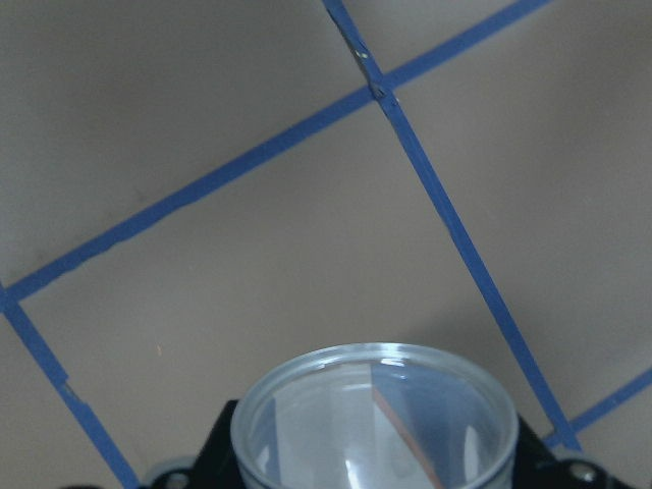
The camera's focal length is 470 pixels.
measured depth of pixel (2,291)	26 cm
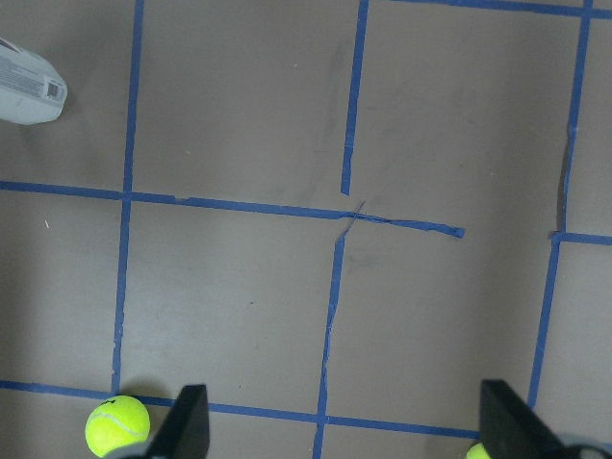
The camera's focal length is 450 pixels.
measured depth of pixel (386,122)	49 cm
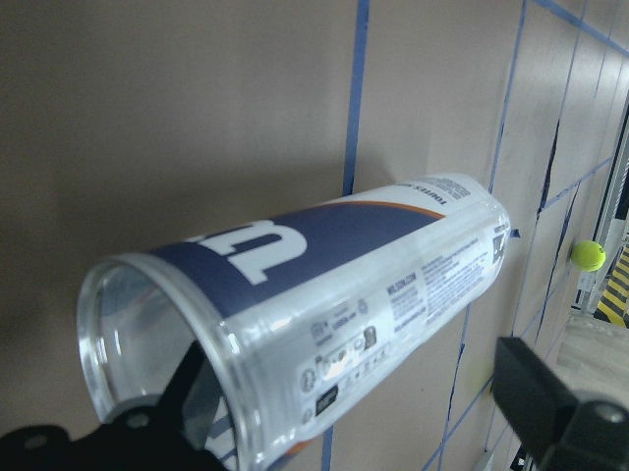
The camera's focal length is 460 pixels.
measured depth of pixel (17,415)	14 cm
